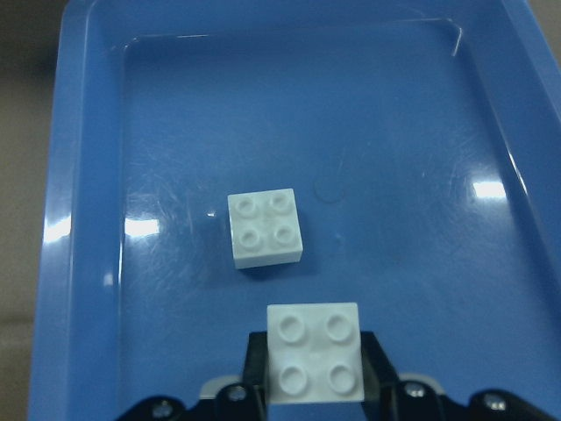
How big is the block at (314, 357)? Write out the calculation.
Actual span ≈ 3.1 cm
Endpoints: (313, 304), (316, 401)
Span in the image = √((316 − 313)² + (401 − 304)²) = 97 px
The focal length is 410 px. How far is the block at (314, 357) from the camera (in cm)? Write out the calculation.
Depth = focal length × actual span / span in the image = 410 × 3.1 / 97 = 13.1 cm
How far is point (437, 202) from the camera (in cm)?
22.3
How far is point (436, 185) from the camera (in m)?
0.227
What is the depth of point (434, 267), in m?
0.209
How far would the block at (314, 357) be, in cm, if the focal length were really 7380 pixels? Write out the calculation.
Depth = focal length × actual span / span in the image = 7380 × 3.1 / 97 = 235.9 cm
